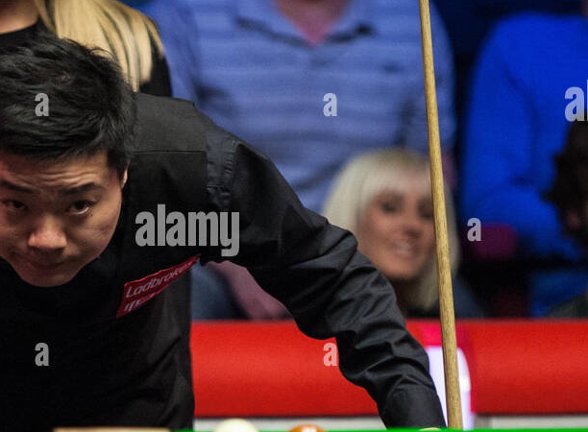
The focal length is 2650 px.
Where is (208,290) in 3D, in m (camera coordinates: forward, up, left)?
(8.88, -0.25, 0.28)

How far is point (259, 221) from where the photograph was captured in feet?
12.4

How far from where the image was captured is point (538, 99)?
31.1 ft

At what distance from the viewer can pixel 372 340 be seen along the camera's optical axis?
12.5 ft

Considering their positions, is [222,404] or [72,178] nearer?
[72,178]

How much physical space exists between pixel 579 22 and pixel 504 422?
293 centimetres

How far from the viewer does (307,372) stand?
22.4 ft

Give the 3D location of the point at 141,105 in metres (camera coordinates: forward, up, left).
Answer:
(3.81, 0.16, 0.22)

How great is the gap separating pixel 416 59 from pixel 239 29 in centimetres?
62

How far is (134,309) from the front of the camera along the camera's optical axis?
159 inches

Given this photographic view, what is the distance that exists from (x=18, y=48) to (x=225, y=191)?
364 millimetres

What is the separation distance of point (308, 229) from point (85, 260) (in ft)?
1.52

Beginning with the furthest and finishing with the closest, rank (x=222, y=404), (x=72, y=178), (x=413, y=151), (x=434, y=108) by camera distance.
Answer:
(x=413, y=151) > (x=222, y=404) > (x=434, y=108) > (x=72, y=178)

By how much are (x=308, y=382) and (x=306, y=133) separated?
2.43 m

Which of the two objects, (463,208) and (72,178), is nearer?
(72,178)

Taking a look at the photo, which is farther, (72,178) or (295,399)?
(295,399)

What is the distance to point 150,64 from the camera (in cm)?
474

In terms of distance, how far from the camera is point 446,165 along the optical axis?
9.33m

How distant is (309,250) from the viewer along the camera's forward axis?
3848 mm

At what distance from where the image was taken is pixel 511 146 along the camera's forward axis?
9.40 metres

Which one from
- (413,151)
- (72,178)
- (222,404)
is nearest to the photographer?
(72,178)

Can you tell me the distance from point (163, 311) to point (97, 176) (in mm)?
1117

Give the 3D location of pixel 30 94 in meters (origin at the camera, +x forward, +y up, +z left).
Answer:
(3.36, 0.15, 0.33)
